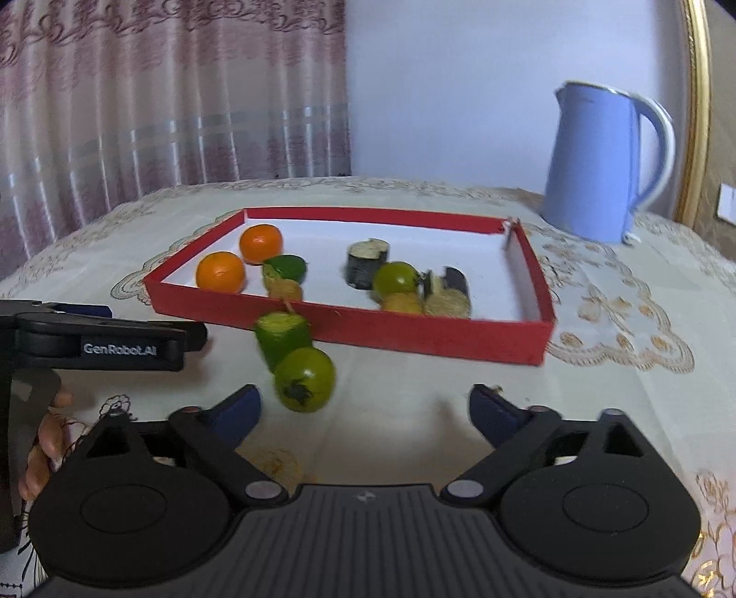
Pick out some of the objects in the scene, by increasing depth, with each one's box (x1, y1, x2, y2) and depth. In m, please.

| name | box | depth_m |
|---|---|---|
| green round fruit | [274, 347, 336, 413] | 0.168 |
| green vegetable piece | [254, 312, 312, 372] | 0.193 |
| dark eggplant piece | [423, 267, 471, 319] | 0.228 |
| red and white tray | [144, 207, 555, 365] | 0.250 |
| green round fruit | [372, 262, 421, 301] | 0.255 |
| orange fruit | [196, 251, 246, 293] | 0.263 |
| dark eggplant piece | [345, 239, 390, 290] | 0.276 |
| orange fruit | [239, 224, 283, 265] | 0.317 |
| blue pitcher | [541, 81, 675, 244] | 0.387 |

